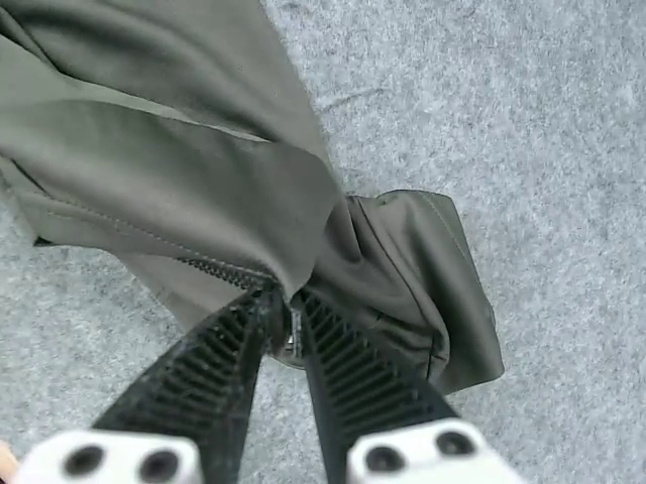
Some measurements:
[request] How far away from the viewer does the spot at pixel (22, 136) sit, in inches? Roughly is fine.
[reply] ~7 in.
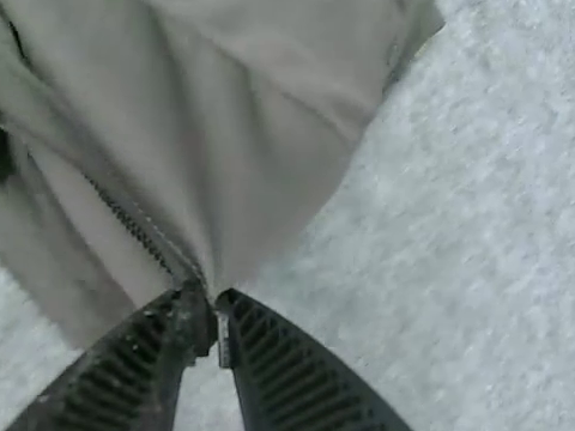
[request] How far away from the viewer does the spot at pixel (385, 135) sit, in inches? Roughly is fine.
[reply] ~11 in.
